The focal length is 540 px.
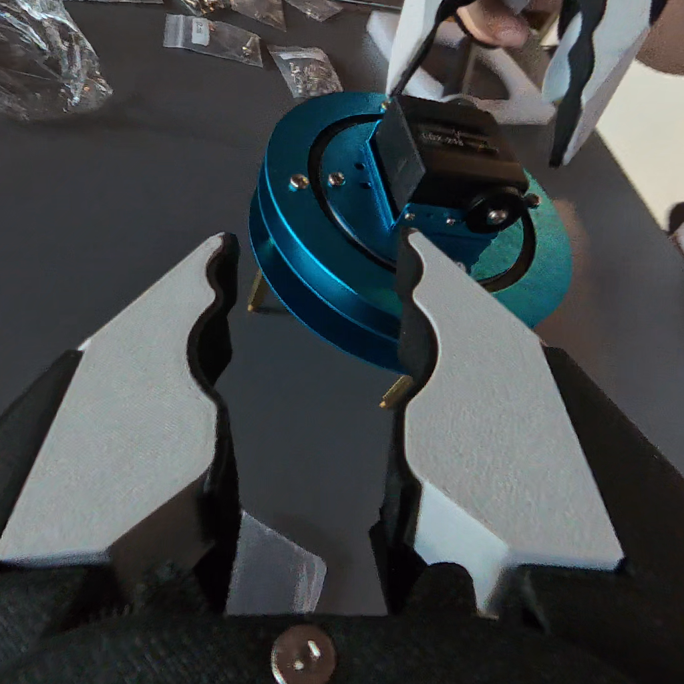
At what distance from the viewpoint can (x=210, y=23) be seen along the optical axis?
0.33m

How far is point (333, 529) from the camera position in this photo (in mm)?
201

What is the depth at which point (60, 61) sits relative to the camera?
0.27 m

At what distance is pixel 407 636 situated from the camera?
0.06 meters

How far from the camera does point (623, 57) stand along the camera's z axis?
0.21m

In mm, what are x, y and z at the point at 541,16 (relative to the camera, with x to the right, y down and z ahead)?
(1392, -2303, 3591)

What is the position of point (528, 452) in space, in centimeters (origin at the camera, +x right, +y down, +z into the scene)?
(2.5, 1.4, 7.8)

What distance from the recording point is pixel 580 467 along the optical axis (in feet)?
0.25

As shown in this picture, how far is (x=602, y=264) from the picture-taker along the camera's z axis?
342mm

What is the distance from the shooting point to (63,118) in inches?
9.99

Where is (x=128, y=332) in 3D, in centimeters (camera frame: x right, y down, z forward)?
(-3.9, -0.2, 9.6)

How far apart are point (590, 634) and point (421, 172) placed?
0.430ft

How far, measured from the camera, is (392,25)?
0.40m
